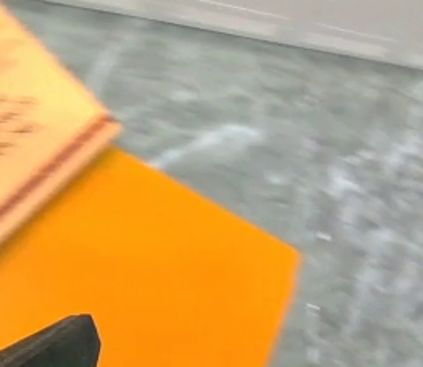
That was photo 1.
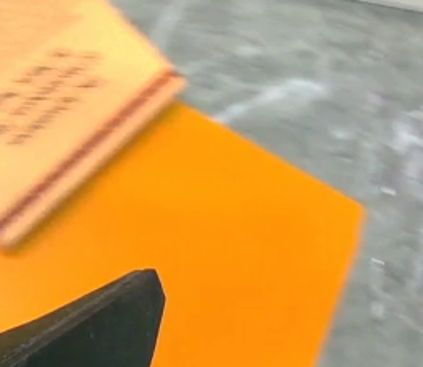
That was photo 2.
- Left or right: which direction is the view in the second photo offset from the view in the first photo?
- Left
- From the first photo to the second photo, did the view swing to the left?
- Yes
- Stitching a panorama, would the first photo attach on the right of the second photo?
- Yes
